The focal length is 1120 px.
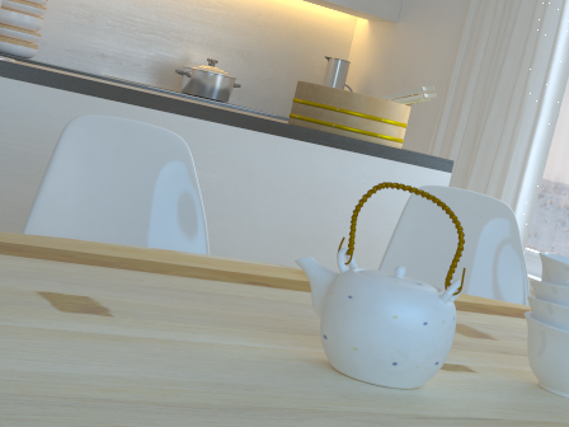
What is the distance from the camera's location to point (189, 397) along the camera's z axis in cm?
100

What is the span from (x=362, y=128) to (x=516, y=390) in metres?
2.17

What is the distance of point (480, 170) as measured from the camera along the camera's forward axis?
4.79 m

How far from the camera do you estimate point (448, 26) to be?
5324mm

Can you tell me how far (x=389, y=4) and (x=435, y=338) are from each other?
183 inches

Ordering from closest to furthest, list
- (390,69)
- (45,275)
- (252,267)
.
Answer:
(45,275)
(252,267)
(390,69)

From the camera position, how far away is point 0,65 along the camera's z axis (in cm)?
279

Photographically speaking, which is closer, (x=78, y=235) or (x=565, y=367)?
(x=565, y=367)

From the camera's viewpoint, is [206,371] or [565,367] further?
[565,367]

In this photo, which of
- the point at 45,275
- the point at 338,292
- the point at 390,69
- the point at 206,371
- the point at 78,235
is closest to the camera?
the point at 206,371

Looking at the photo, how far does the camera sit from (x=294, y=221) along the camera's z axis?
10.7 feet

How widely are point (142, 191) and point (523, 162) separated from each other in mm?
2679

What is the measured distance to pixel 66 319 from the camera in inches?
46.9

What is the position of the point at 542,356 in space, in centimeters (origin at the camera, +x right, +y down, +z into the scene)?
(31, 17, 134)

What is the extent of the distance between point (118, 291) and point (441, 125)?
12.7 feet

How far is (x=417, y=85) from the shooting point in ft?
18.0

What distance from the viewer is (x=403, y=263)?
2522 mm

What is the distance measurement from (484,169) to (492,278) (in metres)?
2.26

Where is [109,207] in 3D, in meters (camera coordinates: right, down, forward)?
(-0.34, -0.01, 2.22)

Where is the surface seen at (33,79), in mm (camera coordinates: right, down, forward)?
(-617, -333, 2831)

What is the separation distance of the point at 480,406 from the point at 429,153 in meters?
4.05

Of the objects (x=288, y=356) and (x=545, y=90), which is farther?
(x=545, y=90)

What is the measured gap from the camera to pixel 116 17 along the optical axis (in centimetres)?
539
